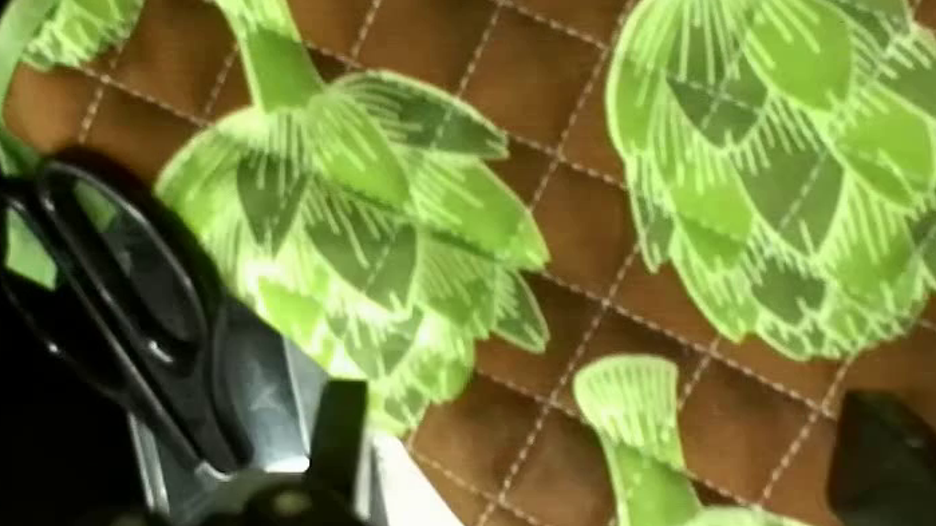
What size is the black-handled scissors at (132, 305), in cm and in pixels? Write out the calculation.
Physical size ≈ 7.3 cm
Edge pixels: (22, 178), (247, 438)
Size in the image = √((247 - 22)² + (438 - 178)²) = 344 px
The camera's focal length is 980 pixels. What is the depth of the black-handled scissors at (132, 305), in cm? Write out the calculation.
Distance = focal length × physical size / size in the image = 980 × 7.3 / 344 = 20.8 cm
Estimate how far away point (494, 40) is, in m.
0.18
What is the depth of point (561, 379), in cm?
19.5
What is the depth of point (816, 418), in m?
0.18
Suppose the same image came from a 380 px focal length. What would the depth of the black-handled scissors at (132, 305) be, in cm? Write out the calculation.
Distance = focal length × physical size / size in the image = 380 × 7.3 / 344 = 8.1 cm
